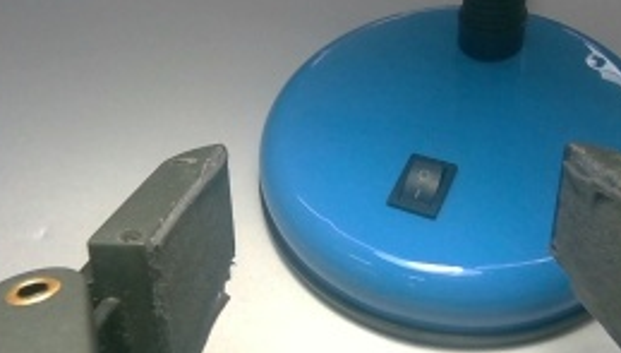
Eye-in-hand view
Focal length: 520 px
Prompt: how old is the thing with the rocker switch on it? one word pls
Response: Unknown

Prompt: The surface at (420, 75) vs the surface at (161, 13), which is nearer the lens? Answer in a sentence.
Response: Pretty sure it's the surface at (420, 75).

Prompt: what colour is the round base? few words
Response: Bright, glossy blue

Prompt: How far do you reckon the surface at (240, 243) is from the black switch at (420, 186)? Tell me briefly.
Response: About 6.8 centimeters.

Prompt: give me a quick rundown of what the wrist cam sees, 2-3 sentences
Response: A glossy round base with a rocker switch and a dark stem sits on a pale, plain surface. Two worn, dark grey gripper fingers reach in from the left and right edges, with the base partly behind the right one.

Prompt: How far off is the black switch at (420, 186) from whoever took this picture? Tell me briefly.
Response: Close to 15.5 centimeters.

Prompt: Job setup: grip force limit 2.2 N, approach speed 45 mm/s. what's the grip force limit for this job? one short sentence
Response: The grip force limit is 2.2 N.

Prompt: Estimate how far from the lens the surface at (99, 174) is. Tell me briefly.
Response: About 22.0 centimeters from the camera.

